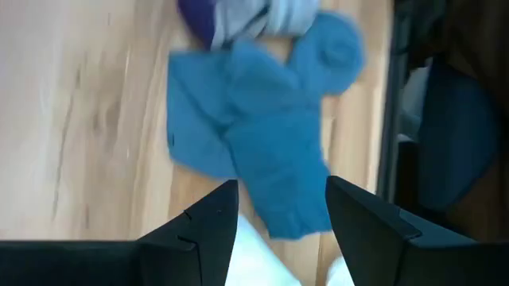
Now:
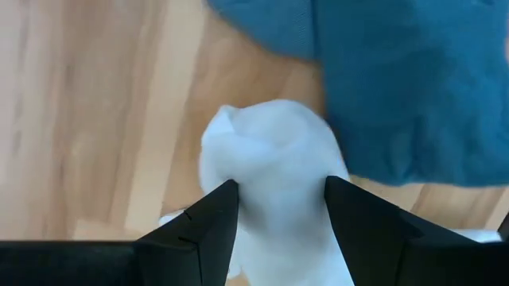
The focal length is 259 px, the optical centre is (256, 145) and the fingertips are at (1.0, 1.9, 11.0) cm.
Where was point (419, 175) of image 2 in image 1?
[308, 230]
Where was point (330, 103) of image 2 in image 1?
[253, 204]
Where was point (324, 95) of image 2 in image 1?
[250, 200]
